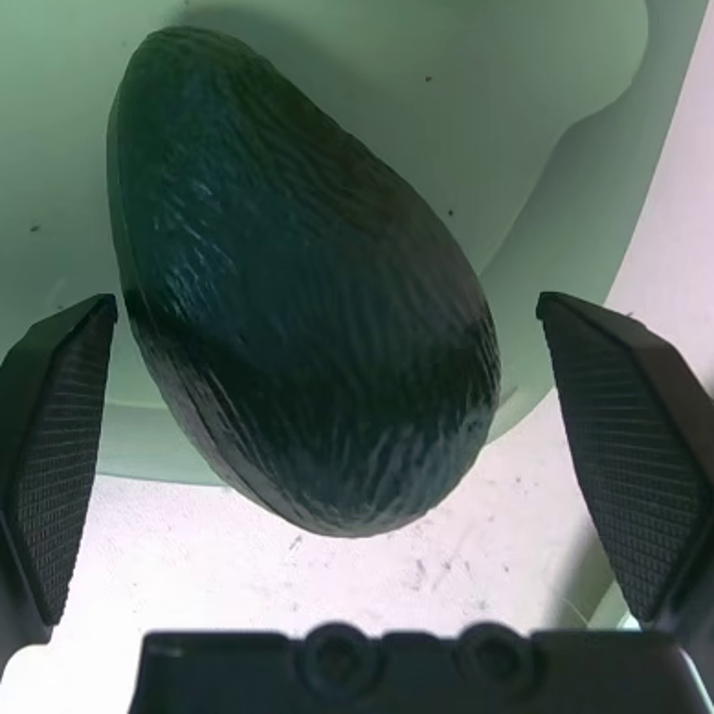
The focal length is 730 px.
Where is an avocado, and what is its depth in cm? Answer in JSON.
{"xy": [309, 312], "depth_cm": 10.7}
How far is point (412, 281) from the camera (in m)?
0.111
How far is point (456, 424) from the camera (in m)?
0.112
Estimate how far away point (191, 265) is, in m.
0.112
